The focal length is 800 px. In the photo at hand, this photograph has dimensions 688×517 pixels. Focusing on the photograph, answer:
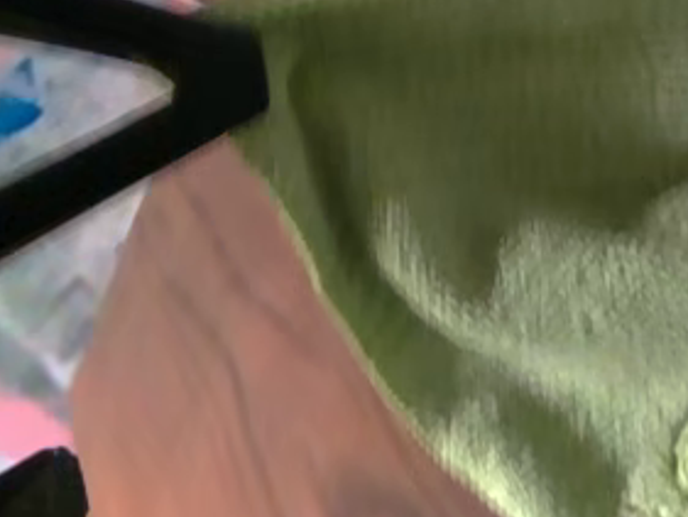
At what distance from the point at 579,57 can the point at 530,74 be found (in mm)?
12

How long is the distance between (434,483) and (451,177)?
14.9cm

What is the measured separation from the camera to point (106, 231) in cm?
104.5

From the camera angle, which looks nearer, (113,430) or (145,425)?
(145,425)

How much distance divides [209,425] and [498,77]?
350 mm

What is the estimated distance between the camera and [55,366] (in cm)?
108.5

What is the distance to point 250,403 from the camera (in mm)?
431

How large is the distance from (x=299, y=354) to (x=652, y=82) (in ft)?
0.836

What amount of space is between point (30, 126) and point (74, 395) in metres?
0.365

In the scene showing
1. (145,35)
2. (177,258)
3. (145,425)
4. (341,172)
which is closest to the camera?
(145,35)

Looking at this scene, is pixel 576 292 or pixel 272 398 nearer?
pixel 576 292

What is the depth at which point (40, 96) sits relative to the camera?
37.82 inches

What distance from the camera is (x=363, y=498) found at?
1.033 feet

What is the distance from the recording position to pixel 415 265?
0.163 meters

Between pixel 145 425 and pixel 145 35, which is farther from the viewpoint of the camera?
pixel 145 425

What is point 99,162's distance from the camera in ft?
0.413

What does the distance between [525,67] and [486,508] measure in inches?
5.88

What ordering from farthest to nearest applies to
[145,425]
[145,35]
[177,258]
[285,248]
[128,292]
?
[128,292] → [177,258] → [145,425] → [285,248] → [145,35]

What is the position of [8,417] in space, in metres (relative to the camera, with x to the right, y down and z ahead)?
(-0.439, 0.208, 1.086)

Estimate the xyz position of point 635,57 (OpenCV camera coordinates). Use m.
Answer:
(0.065, -0.045, 0.170)

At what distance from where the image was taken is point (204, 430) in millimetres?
475

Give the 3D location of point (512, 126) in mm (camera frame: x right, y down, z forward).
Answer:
(37, -29, 168)

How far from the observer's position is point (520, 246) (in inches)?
6.65
